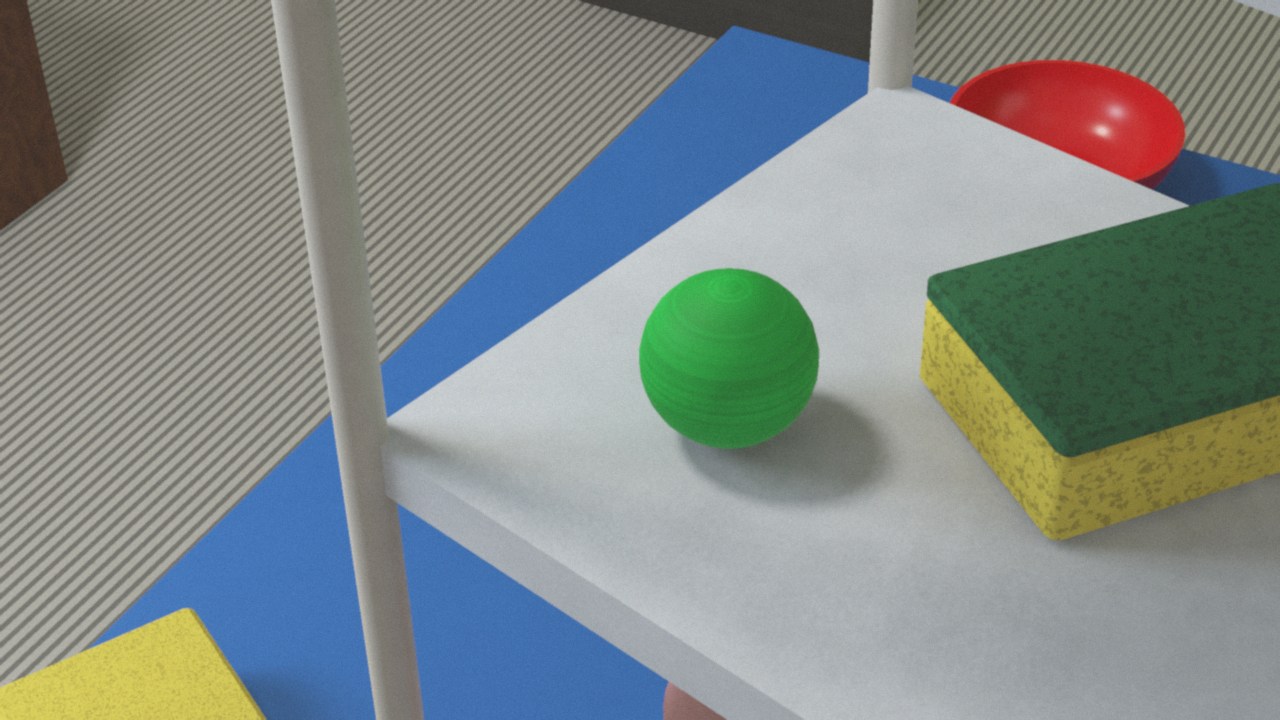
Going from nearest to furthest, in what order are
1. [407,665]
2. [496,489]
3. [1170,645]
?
1. [1170,645]
2. [496,489]
3. [407,665]

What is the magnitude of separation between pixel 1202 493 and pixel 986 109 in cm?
53.6

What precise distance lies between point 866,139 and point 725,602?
0.190m

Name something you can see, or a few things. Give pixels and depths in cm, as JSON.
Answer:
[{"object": "ball", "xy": [729, 358], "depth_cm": 48.0}]

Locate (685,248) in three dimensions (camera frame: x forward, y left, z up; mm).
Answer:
(572, -12, 30)

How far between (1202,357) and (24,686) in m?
0.419

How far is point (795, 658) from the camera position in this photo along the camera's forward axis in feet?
1.497

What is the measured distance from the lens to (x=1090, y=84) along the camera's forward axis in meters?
1.007

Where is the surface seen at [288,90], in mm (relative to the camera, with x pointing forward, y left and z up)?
(448, 74, 57)

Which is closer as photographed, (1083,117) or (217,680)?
(217,680)

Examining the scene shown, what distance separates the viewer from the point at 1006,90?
1.008m

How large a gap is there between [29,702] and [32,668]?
100.4cm

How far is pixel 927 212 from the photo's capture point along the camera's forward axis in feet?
1.912

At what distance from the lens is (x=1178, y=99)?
226.5 cm

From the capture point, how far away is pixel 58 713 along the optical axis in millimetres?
699

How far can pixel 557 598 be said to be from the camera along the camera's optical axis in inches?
19.25

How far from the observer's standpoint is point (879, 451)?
1.664ft

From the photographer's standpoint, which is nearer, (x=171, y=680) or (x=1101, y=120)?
(x=171, y=680)
